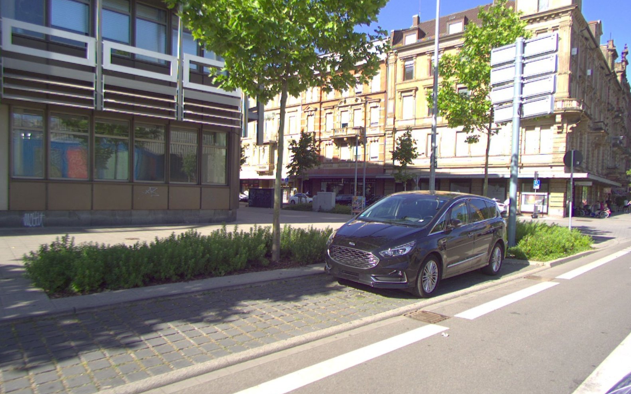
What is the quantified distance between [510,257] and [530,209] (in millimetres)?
27742

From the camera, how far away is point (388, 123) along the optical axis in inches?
1678

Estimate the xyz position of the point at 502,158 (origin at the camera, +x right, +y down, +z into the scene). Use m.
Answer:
(16.50, -3.26, 36.03)

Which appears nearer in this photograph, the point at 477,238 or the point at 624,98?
the point at 477,238

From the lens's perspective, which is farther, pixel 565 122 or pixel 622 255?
pixel 565 122

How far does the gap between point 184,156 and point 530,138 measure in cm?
2915

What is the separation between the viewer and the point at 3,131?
11.1 metres

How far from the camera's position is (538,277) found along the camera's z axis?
838 cm

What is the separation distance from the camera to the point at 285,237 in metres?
8.57

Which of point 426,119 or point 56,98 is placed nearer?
point 56,98

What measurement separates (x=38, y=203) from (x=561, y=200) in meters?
35.4

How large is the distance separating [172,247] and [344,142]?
4115 cm

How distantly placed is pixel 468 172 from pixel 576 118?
8.77 m

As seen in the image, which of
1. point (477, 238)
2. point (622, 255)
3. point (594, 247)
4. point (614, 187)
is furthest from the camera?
point (614, 187)

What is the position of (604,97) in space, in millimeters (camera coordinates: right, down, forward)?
(31023, -10325, 44635)

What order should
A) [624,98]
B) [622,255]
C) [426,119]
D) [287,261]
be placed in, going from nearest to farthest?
[287,261] < [622,255] < [426,119] < [624,98]

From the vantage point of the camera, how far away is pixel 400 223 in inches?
267

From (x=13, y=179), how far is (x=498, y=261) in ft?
43.1

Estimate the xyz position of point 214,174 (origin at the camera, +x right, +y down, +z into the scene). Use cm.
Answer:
(-401, -86, 1551)

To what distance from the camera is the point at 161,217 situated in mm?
14060

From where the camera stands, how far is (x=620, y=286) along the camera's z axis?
7450mm

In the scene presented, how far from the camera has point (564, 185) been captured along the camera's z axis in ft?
108

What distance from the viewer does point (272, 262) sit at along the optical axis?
26.1 ft
